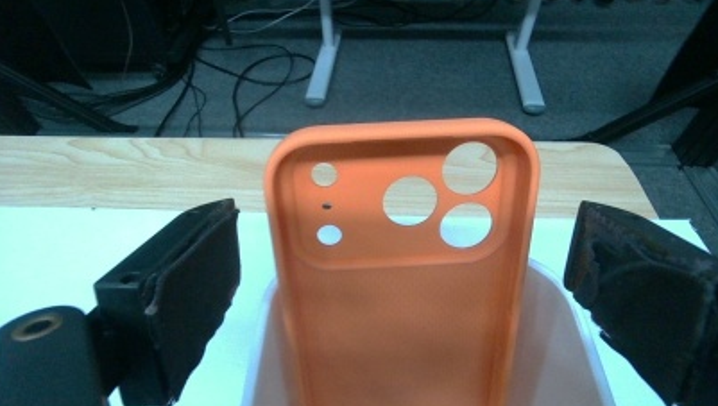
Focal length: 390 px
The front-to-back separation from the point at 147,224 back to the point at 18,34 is 865 millimeters.
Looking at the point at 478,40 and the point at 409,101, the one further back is the point at 478,40.
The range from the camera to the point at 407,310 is 105 millimeters.
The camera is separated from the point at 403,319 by 107 millimeters.
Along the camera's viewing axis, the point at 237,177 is 316 millimeters out.
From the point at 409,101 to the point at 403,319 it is 1354 millimeters.
